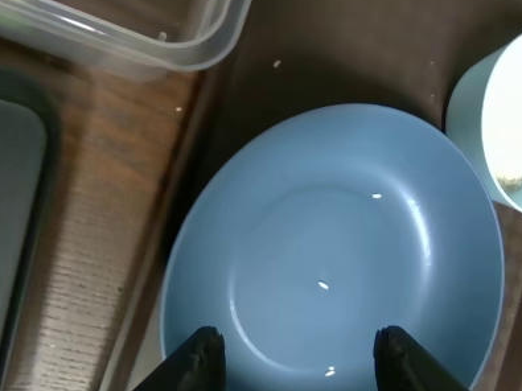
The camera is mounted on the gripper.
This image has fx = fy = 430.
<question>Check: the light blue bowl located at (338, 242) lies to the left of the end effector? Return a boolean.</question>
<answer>false</answer>
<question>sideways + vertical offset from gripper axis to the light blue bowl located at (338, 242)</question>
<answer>right: 0.027 m, down: 0.071 m</answer>
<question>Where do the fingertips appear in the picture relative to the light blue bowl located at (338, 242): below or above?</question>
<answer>below</answer>
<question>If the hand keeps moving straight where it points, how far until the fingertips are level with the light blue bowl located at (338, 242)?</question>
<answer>around 0.158 m</answer>
